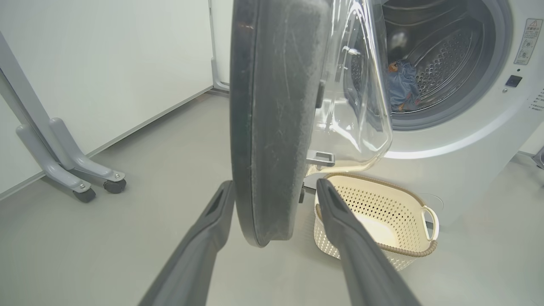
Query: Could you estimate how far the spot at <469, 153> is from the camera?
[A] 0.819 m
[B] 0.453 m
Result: B
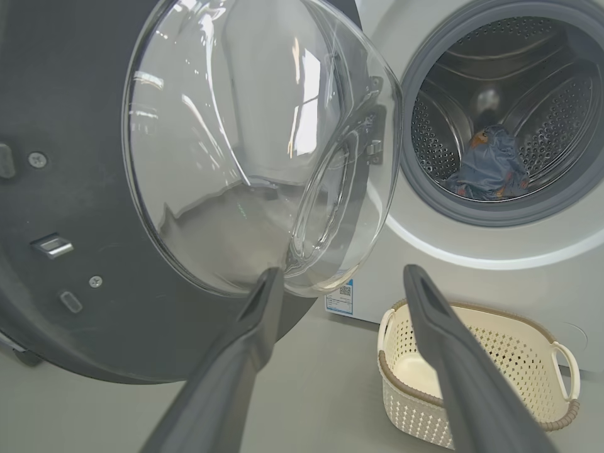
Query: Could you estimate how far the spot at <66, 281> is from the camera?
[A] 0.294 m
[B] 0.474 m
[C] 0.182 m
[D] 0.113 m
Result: C
